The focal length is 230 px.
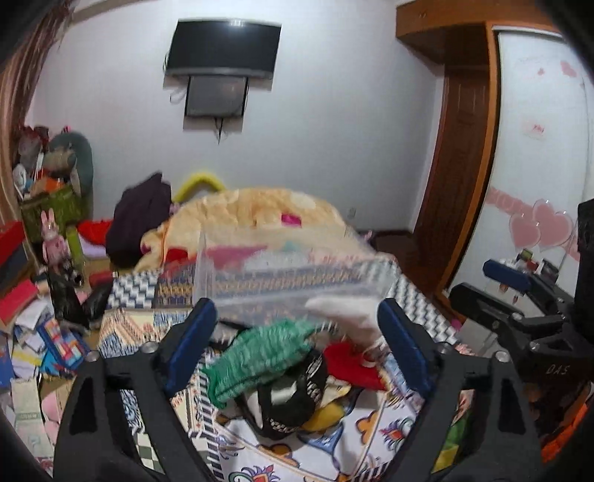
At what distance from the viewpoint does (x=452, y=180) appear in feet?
5.839

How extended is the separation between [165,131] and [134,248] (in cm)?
101.6

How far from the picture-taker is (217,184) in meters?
1.531

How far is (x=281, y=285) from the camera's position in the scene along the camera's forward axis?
1.185 ft

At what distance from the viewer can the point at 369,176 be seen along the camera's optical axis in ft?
6.387

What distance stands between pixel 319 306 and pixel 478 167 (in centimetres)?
211.1

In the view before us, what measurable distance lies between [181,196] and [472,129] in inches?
99.87

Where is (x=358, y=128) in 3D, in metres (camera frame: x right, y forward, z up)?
(0.509, 1.697, 0.924)

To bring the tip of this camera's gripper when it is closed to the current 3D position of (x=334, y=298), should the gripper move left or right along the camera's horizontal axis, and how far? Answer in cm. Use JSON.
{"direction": "right", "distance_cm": 3.9}

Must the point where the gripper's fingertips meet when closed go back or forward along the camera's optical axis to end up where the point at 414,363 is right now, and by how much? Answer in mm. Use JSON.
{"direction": "back", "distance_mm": 60}

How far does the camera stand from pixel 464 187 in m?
1.640

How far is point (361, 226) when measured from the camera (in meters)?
2.189

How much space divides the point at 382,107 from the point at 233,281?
198.3 centimetres

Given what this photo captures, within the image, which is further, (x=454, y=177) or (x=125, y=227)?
(x=454, y=177)

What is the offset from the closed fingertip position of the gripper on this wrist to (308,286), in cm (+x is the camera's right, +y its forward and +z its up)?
(1.8, 24.0, -4.2)

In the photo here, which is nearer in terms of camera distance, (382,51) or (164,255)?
(164,255)

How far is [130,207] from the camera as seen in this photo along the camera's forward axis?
2.384ft

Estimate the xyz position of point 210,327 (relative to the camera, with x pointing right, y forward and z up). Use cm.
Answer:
(-4.3, 10.1, -4.4)

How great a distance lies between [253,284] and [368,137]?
182.8cm

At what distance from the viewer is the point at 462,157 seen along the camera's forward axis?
1.625 meters

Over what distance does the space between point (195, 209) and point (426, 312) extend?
841 mm

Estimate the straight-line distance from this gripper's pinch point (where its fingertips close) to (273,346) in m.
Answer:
0.062

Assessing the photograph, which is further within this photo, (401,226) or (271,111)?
(401,226)

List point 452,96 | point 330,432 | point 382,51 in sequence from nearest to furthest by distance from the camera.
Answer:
point 330,432 < point 382,51 < point 452,96

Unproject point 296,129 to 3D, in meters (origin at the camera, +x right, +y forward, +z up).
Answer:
(-0.007, 1.555, 0.809)

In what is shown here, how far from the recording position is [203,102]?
3.897 ft

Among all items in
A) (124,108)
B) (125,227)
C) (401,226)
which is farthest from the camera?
(401,226)
